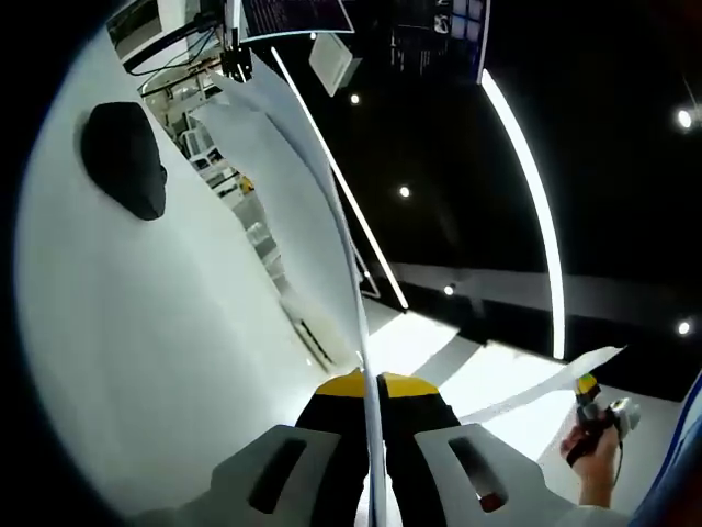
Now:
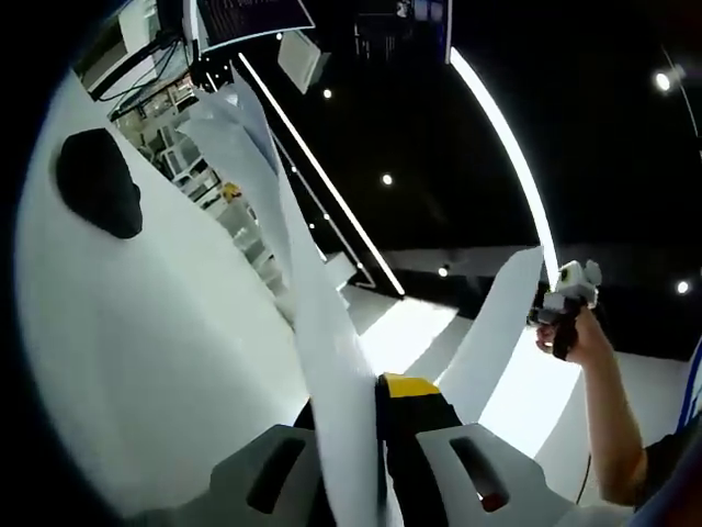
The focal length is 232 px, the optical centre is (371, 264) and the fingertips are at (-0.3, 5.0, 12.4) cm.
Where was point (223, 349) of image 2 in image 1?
[229, 344]
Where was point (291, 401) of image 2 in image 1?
[290, 401]
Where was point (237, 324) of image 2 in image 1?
[244, 319]
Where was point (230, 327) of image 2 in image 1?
[238, 322]
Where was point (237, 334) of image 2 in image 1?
[244, 329]
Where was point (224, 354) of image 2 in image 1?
[230, 348]
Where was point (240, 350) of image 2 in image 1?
[245, 346]
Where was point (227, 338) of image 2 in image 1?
[235, 333]
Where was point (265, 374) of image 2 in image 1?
[267, 373]
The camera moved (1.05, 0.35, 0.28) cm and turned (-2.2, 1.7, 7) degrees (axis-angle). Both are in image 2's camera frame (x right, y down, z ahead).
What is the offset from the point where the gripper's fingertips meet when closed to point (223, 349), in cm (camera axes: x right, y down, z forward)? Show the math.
Same point in image 1: (229, 344)
Lens distortion: too large to triangulate
Depth by eye ≈ 16.4 cm
Right of the camera ≈ -13.2 cm
Down from the camera ≈ 7.6 cm
Offset = (right, down, depth) - fingertips = (-13.2, 7.6, 16.4) - (-0.3, 5.0, 12.4) = (-12.9, 2.6, 4.0) cm
Between the fingers? no
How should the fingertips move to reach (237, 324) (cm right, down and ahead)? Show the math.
Same point in image 1: (244, 319)
Lens distortion: too large to triangulate
Depth by eye ≈ 25.4 cm
Right of the camera ≈ -17.3 cm
Down from the camera ≈ 7.7 cm
Offset = (right, down, depth) - fingertips = (-17.3, 7.7, 25.4) - (-0.3, 5.0, 12.4) = (-17.0, 2.7, 13.0) cm
Between the fingers? no
